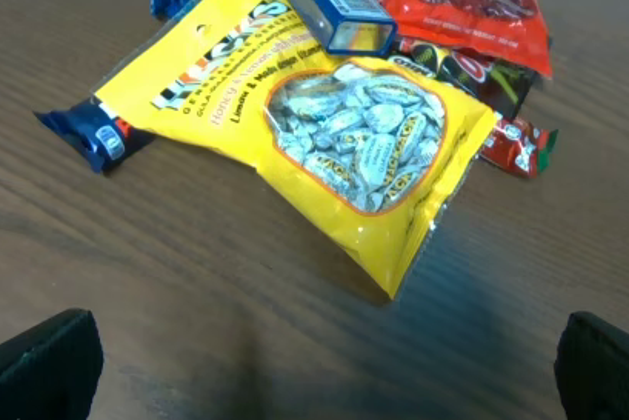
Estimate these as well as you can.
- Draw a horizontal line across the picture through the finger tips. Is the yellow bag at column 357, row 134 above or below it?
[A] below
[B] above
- B
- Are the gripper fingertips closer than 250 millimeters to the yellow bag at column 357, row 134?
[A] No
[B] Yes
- B
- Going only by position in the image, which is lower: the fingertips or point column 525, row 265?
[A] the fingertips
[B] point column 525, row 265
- A
